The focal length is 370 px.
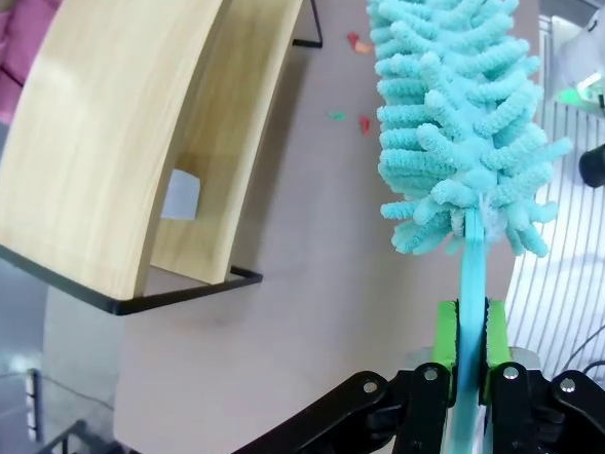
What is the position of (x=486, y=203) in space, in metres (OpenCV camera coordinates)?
(0.072, -0.009, 0.133)

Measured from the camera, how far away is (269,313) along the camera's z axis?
52.4 cm

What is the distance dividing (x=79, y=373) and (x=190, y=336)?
1285mm

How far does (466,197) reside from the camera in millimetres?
130

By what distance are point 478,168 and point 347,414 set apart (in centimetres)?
10.0

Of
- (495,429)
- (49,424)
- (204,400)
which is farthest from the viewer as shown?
(49,424)

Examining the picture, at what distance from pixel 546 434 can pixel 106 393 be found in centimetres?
170.8

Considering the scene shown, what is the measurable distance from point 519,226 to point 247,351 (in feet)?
1.478

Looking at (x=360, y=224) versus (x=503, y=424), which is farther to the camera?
(x=360, y=224)

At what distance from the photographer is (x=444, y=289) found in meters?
0.551

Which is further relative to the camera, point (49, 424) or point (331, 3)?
point (49, 424)

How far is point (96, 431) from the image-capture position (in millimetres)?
1318

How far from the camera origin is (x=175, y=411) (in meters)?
0.485

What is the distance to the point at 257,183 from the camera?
558 mm

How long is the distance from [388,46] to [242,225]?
1.369 feet

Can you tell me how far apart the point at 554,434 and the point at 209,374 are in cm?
49.3

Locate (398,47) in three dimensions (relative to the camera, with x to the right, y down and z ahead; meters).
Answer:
(0.043, -0.082, 0.153)

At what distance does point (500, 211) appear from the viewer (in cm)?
13.7

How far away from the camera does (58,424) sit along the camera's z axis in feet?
4.302

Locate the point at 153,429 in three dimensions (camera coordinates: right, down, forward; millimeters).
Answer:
(-230, 306, 476)

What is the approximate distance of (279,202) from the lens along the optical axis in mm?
555

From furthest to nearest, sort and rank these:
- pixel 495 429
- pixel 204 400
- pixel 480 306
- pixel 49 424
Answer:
pixel 49 424 → pixel 204 400 → pixel 480 306 → pixel 495 429

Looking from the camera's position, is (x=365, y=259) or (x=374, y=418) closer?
(x=374, y=418)
